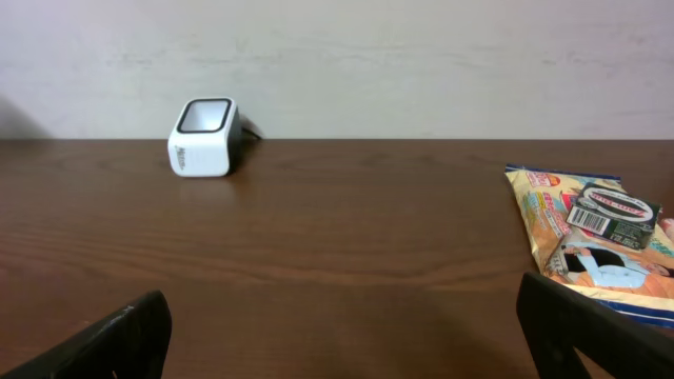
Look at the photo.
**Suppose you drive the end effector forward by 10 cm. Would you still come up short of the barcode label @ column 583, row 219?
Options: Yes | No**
Yes

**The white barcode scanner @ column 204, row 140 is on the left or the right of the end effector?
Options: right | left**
left

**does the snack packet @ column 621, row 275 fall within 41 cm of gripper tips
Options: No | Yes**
Yes

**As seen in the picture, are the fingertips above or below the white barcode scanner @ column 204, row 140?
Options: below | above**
below

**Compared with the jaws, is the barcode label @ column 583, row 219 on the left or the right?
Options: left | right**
right

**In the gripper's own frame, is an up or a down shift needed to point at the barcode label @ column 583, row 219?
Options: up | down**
down

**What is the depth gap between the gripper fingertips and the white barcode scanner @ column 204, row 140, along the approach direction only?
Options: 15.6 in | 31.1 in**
15.6 in

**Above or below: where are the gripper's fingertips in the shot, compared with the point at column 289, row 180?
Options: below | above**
below

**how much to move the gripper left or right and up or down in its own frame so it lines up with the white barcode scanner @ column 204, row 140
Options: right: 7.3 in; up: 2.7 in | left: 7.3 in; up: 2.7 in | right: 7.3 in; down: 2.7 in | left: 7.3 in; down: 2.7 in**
left: 7.3 in; down: 2.7 in

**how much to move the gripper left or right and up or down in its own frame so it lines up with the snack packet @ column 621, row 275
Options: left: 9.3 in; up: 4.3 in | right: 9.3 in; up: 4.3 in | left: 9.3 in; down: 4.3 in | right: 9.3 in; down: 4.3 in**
right: 9.3 in; down: 4.3 in

